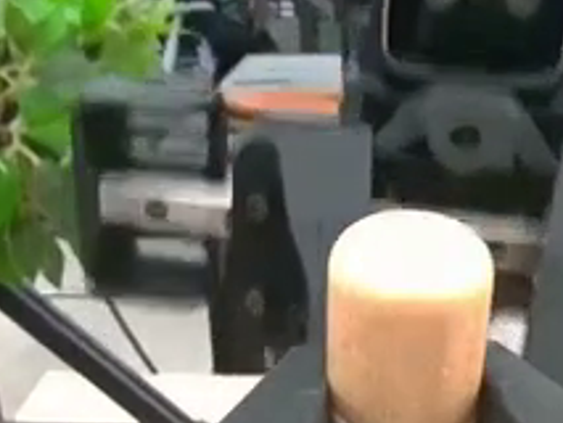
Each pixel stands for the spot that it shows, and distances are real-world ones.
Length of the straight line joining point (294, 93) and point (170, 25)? 778 mm
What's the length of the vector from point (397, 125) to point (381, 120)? 7 mm
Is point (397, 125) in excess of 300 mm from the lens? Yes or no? No
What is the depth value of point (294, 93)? 1202 mm
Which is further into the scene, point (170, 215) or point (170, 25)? Point (170, 25)
